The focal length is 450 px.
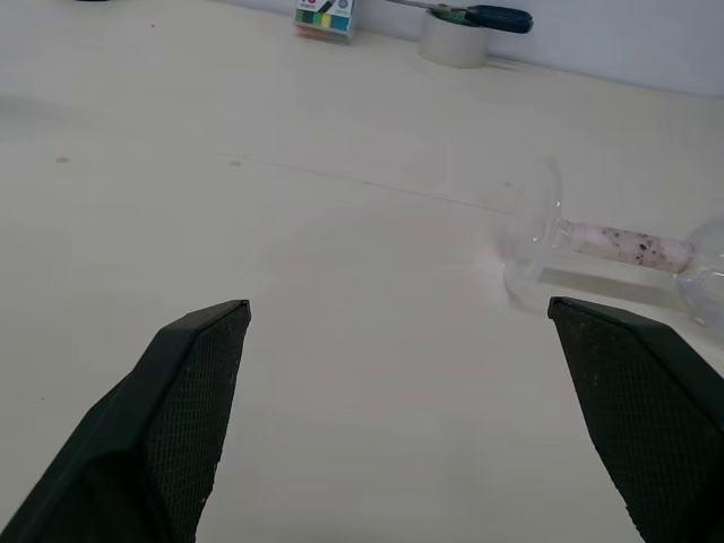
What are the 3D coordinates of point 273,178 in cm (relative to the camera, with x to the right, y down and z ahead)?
(-5.4, -6.1, 29.3)

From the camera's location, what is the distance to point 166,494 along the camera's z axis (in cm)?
6.1

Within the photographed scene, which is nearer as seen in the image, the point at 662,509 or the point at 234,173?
the point at 662,509

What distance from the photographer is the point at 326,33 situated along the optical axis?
53.4 cm

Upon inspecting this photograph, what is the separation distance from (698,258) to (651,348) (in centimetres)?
23.0

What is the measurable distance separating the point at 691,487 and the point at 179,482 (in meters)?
0.07

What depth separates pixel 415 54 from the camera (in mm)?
546

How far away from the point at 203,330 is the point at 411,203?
233 mm

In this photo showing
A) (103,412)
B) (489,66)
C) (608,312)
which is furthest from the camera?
(489,66)

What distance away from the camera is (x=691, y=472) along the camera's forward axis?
61 millimetres

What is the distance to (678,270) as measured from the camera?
0.781ft

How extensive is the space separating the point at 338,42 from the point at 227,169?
0.34m

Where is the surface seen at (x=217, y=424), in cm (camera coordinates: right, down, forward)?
(-2.5, 2.8, 8.0)

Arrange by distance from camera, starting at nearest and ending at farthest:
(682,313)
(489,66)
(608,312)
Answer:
(608,312), (682,313), (489,66)

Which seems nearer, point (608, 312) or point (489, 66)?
point (608, 312)

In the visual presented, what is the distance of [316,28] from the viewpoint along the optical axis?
52.3 cm

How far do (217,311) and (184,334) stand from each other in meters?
0.01

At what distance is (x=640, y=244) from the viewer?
23.4 centimetres

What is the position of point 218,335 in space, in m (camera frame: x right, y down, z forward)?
(-0.025, 0.012, 0.082)

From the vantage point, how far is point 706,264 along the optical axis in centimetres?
25.3

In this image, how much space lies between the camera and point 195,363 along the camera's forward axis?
7.1cm

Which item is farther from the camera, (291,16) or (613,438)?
(291,16)
